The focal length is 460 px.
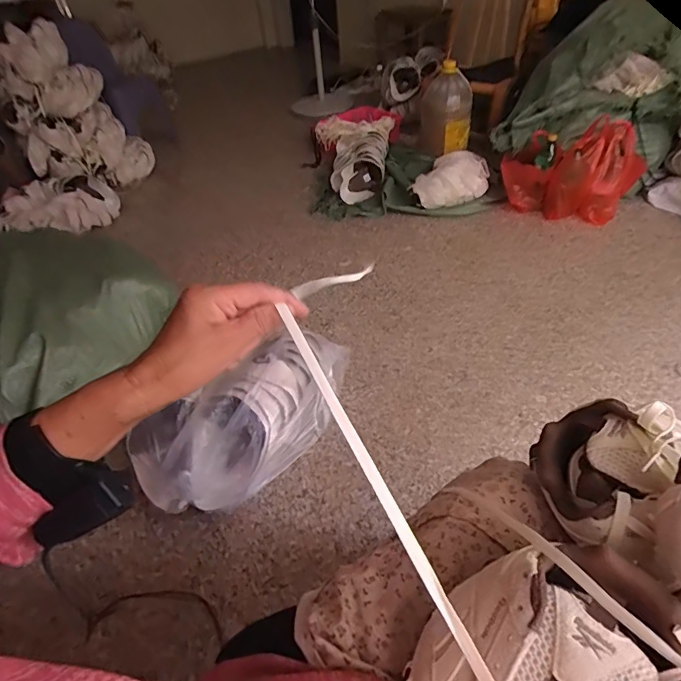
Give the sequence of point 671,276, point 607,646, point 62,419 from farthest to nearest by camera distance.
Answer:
point 671,276 → point 62,419 → point 607,646

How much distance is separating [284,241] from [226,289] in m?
1.192

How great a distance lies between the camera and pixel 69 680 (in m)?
0.230

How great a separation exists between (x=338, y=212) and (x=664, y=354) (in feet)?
3.454

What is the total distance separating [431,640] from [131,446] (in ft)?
2.445

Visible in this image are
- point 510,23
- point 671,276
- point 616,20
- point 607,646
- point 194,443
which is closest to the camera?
point 607,646

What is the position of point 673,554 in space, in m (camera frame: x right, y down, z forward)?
(0.211, 0.136, 0.292)

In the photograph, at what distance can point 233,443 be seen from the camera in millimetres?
823

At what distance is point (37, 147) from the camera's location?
1.315 metres

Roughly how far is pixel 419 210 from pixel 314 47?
142.5 cm

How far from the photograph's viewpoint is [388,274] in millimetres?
1393

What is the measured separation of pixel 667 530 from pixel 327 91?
2.507 meters

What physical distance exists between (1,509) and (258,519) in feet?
2.050

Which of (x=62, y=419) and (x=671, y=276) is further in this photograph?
(x=671, y=276)

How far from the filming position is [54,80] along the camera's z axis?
1.253 meters

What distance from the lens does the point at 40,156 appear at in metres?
1.363

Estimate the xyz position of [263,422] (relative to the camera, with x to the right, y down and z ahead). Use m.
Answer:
(-0.140, 0.149, 0.833)

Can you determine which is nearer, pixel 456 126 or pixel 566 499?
pixel 566 499

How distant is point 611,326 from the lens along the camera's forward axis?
3.884ft

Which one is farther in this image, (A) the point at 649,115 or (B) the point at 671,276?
(A) the point at 649,115

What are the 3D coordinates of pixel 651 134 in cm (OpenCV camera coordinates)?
(106.1, -70.2, 156.6)

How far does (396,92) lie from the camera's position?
2150 mm

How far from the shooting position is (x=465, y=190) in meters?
1.615
